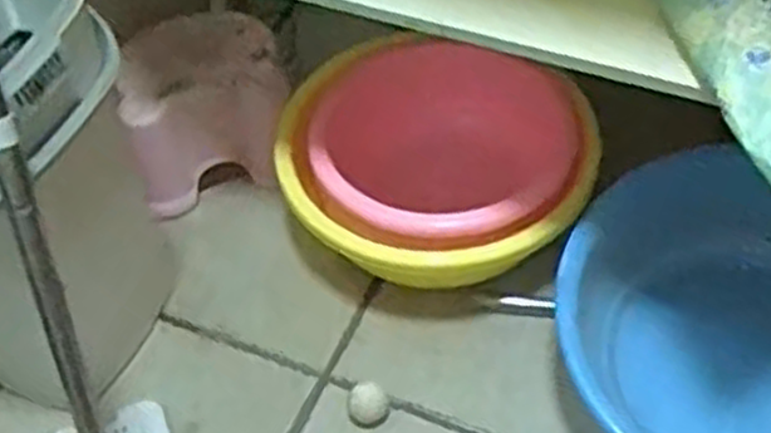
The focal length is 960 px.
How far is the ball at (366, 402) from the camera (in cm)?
93.3
